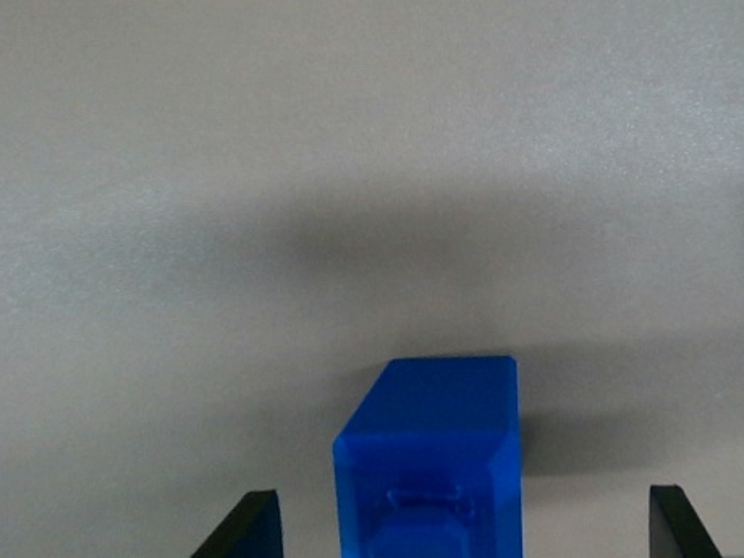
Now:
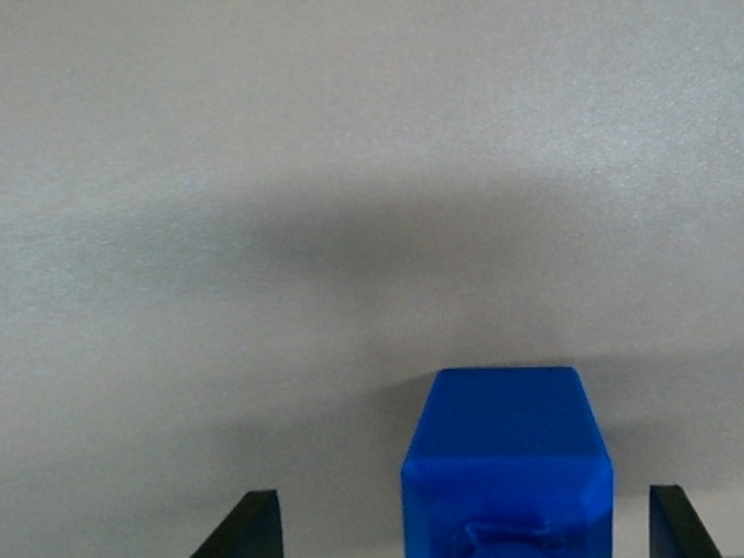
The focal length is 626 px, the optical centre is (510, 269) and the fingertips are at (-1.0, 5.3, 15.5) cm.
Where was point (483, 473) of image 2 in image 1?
[402, 447]
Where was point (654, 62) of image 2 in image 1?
[574, 76]
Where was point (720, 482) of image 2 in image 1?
[648, 462]
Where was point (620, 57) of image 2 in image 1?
[543, 72]
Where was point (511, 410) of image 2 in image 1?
[442, 393]
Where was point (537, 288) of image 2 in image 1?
[475, 285]
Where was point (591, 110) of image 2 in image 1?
[518, 121]
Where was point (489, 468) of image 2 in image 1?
[408, 442]
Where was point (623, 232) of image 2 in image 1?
[551, 232]
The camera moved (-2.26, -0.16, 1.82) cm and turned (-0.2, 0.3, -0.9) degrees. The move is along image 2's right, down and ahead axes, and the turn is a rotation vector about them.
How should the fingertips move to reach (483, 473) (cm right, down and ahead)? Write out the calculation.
In image 1: (402, 447)
Lens distortion: small
Without the rotation = (402, 447) rotated by (0.2, -0.3, 0.9) degrees = (396, 443)
Shift in x = 396 - 483 = -87 px
Pixels from centre = 396 - 510 = -114 px
Depth = (focal length · move right - pixels from centre · move ahead) / shift = (626 · (-2.26) - (-114) · 1.82) / (-87) = (-1414.76 - (-207.48)) / (-87) = -1207.28 / (-87) = 13.9 cm
Right of the camera = (x - centre x) · depth / focal length = (483 - 510) · 13.9 / 626 = -0.6 cm
Down from the camera = (y - centre y) · depth / focal length = (473 - 269) · 13.9 / 626 = 4.5 cm
From the fingertips = (right, down, depth) - fingertips = (-0.6, 4.5, 13.9) - (-1.0, 5.3, 15.5) = (0.4, -0.8, -1.6) cm
Would closing now pinch that exact spot? maybe
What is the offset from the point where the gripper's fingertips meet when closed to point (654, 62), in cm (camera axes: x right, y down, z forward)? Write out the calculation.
In image 1: (574, 76)
Lens distortion: small
Without the rotation = (574, 76) rotated by (0.2, -0.3, 0.9) degrees = (574, 75)
Shift in x = 574 - 654 = -80 px
Pixels from centre = 574 - 510 = 64 px
Depth = (focal length · move right - pixels from centre · move ahead) / shift = (626 · (-2.26) - 64 · 1.82) / (-80) = (-1414.76 - 116.48) / (-80) = -1531.24 / (-80) = 19.1 cm
Right of the camera = (x - centre x) · depth / focal length = (654 - 510) · 19.1 / 626 = 4.4 cm
Down from the camera = (y - centre y) · depth / focal length = (62 - 269) · 19.1 / 626 = -6.3 cm
From the fingertips = (right, down, depth) - fingertips = (4.4, -6.3, 19.1) - (-1.0, 5.3, 15.5) = (5.4, -11.6, 3.6) cm
Would closing now pinch that exact spot? no
